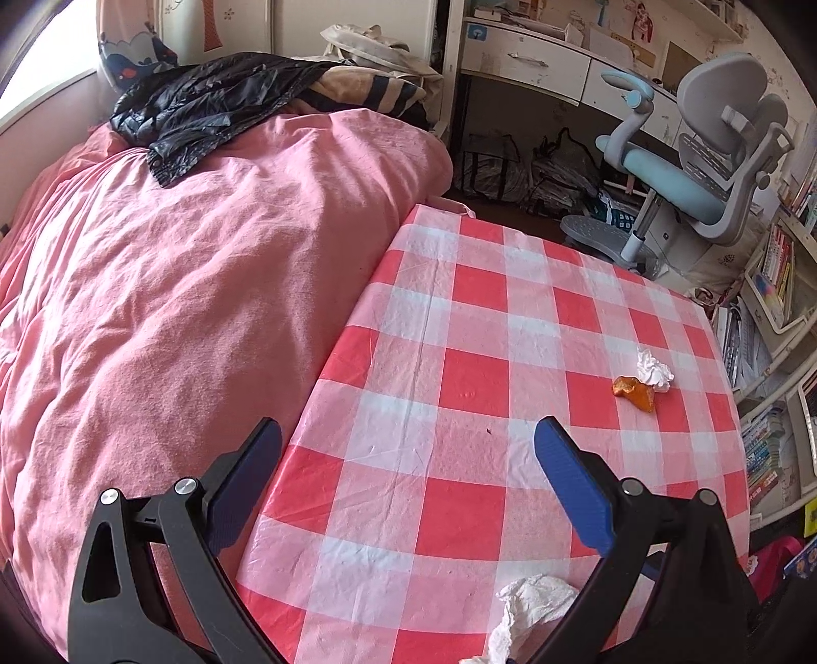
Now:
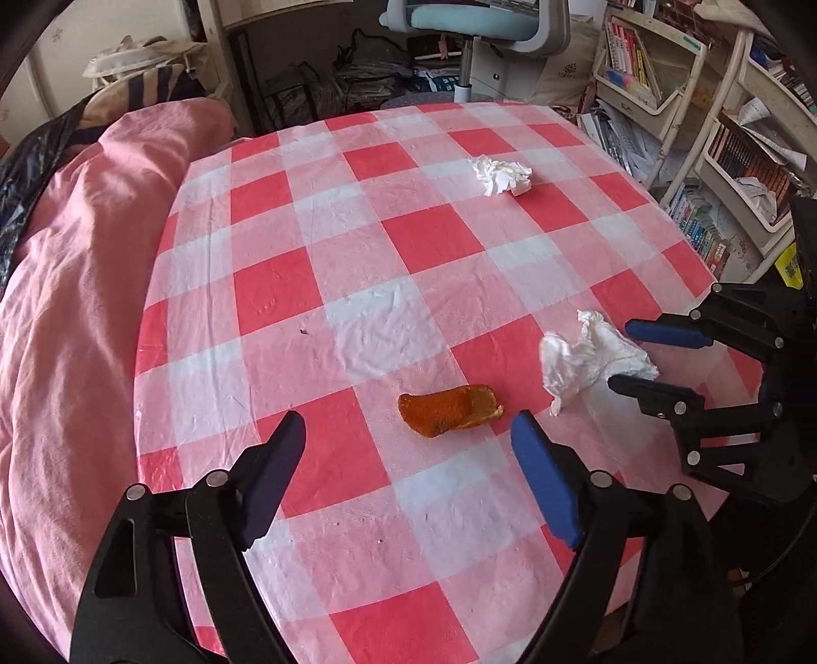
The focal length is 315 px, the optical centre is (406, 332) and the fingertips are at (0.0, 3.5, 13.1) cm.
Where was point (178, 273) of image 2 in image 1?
[395, 314]
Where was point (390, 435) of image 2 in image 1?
[514, 530]
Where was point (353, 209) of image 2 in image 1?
[550, 349]
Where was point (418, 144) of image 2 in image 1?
[606, 309]
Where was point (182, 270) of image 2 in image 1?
[399, 314]
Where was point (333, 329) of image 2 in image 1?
[509, 440]
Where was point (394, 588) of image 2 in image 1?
[457, 628]
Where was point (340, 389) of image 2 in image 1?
[497, 485]
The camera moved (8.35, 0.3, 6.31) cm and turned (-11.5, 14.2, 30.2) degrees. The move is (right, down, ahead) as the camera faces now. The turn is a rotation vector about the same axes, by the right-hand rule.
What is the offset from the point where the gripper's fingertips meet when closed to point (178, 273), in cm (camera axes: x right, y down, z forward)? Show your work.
Match in image 1: (395, 314)
Lens distortion: too large to triangulate
Depth by eye ≈ 19.7 cm
Right of the camera ≈ -17.9 cm
Down from the camera ≈ -4.6 cm
Offset = (right, down, depth) - fingertips = (-17.9, -4.6, 19.7) - (0.0, 3.5, 13.1) = (-17.9, -8.1, 6.6) cm
Would the fingertips close on that exact spot? no
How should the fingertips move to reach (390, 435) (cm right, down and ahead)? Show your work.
Match in image 1: (514, 530)
Lens distortion: too large to triangulate
Depth by eye ≈ 15.1 cm
Right of the camera ≈ -0.8 cm
Down from the camera ≈ 5.2 cm
Offset = (right, down, depth) - fingertips = (-0.8, 5.2, 15.1) - (0.0, 3.5, 13.1) = (-0.8, 1.7, 2.0) cm
Would the fingertips close on that exact spot? no
